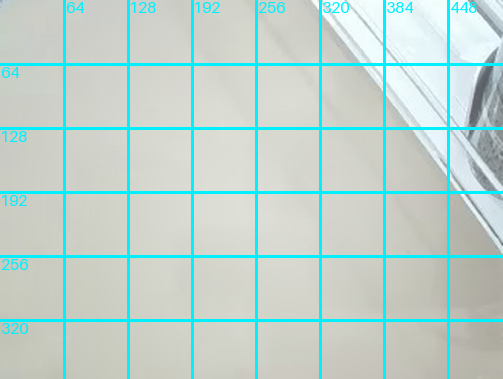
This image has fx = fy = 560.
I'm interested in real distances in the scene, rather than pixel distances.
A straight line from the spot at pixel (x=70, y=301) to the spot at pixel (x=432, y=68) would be 9.0 inches long.
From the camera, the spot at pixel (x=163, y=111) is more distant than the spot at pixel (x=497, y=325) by 2.6 inches.
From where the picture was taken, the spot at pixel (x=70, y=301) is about 11.4 inches away.
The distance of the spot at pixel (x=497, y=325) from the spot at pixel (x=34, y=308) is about 9.7 inches.
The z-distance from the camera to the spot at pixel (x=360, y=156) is 10.7 inches.
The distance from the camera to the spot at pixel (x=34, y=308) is 11.6 inches.
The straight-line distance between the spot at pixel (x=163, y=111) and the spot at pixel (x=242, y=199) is 2.7 inches.
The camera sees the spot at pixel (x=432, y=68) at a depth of 10.6 inches.
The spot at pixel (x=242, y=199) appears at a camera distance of 11.0 inches.
